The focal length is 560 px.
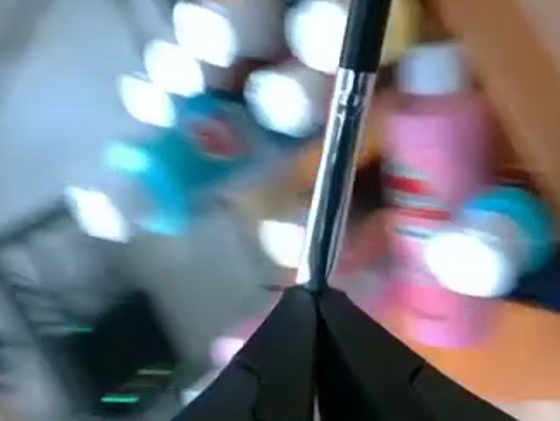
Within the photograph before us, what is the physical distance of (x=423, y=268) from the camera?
289mm

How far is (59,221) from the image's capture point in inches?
108.74

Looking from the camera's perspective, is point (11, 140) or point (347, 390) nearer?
point (347, 390)

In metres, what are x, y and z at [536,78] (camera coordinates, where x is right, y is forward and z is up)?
(0.117, 0.256, 0.060)

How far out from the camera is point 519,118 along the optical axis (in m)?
0.25

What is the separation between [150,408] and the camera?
2.71 metres

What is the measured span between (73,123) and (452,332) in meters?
2.28

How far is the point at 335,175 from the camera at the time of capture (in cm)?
9.3

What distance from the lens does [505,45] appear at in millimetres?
252

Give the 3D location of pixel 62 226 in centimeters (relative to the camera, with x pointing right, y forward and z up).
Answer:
(-108.1, 276.7, -8.2)

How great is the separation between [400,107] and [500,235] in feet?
0.28

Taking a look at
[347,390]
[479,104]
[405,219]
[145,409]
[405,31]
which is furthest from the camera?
[145,409]

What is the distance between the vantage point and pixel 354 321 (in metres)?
0.09

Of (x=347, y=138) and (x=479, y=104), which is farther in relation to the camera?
(x=479, y=104)

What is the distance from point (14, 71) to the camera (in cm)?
245.5

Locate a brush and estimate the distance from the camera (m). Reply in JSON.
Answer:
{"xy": [347, 69], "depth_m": 0.088}

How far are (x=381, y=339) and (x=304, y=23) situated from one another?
15.6cm

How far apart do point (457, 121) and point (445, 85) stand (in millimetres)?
18
